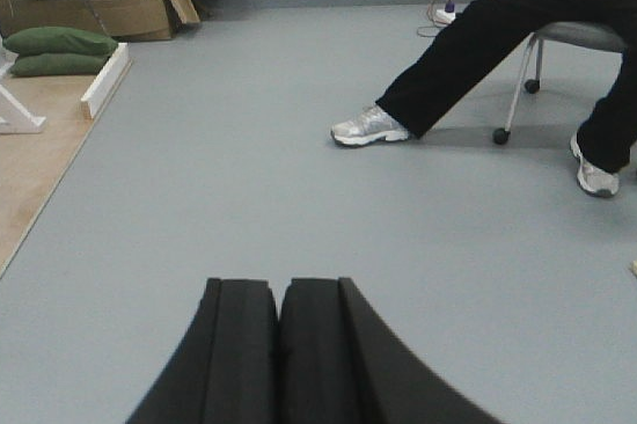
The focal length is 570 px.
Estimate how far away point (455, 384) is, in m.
1.161
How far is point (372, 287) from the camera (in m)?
1.416
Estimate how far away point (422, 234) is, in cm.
159.2
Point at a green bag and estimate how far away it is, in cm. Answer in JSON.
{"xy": [38, 41], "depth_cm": 254.0}
